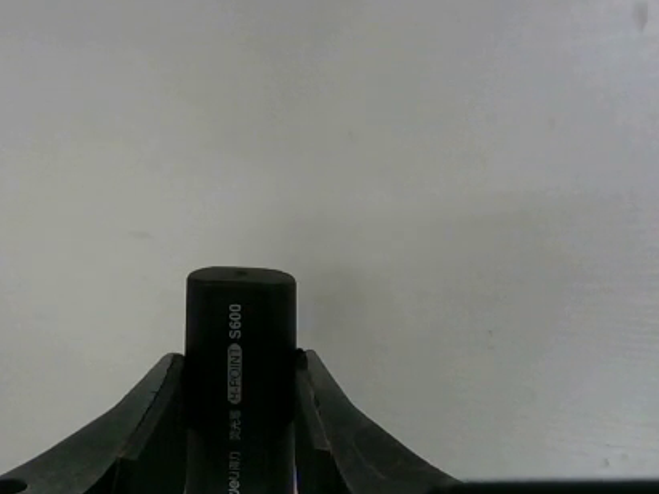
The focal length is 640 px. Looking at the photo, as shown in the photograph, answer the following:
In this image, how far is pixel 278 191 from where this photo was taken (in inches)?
9.91

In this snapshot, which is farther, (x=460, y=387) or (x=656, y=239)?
(x=460, y=387)

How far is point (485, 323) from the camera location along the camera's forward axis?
0.758 feet

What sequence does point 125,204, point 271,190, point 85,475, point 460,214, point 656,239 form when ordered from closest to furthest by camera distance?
point 85,475 → point 656,239 → point 460,214 → point 271,190 → point 125,204

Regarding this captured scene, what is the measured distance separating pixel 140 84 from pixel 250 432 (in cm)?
18.2

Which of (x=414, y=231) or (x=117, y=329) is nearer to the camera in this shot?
(x=414, y=231)

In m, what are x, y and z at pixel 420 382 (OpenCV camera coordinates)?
(0.034, 0.052, 0.243)

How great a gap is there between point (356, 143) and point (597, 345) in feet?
0.35

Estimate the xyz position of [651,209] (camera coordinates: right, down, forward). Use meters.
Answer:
(0.099, -0.011, 0.207)

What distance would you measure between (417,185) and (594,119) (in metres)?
0.06

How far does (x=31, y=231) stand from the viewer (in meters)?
0.30

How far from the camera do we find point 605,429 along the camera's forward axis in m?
0.22

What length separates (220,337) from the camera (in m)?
0.13

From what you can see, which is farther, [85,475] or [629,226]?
[629,226]

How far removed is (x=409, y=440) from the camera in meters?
0.25

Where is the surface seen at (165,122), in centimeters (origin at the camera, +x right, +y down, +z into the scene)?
(-6.9, -5.2, 26.5)

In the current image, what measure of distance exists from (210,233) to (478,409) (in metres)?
0.13

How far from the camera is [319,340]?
256 mm

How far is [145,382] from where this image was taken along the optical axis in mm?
118

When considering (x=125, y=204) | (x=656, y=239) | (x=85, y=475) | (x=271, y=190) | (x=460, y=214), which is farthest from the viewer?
(x=125, y=204)

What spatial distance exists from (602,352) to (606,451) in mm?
36

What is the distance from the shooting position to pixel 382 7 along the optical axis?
226 millimetres

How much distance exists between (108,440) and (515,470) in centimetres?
18.7
